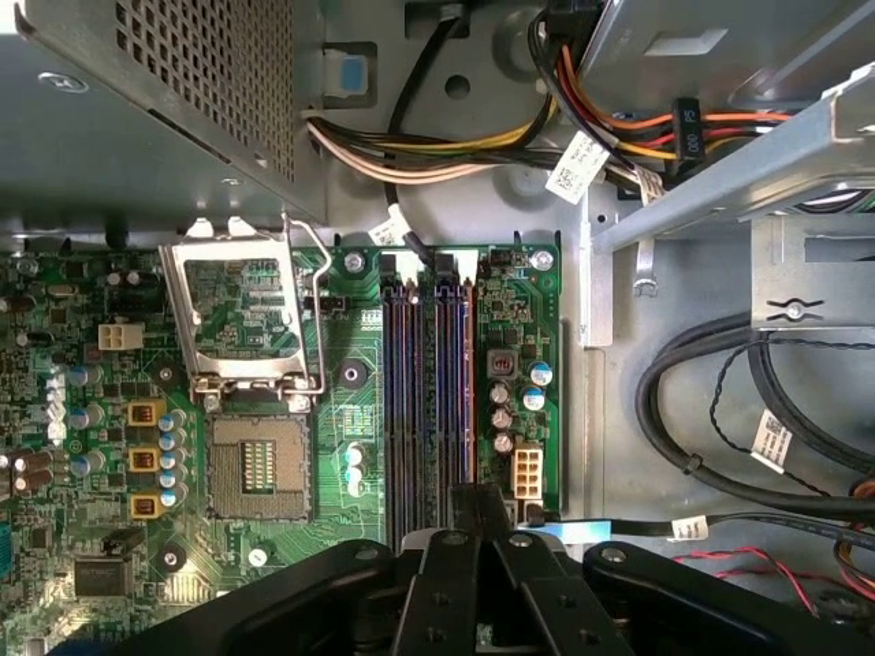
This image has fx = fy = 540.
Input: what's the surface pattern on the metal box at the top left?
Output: Part of it is perforated with a grid of small square holes.
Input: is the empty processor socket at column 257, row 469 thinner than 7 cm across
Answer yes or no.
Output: yes
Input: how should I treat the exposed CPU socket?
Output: Don't touch the contacts; keep it clean.
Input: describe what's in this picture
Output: A gripper reaches over a green motherboard inside an open metal computer case, with an open CPU socket, memory slots and bundles of cables around it.
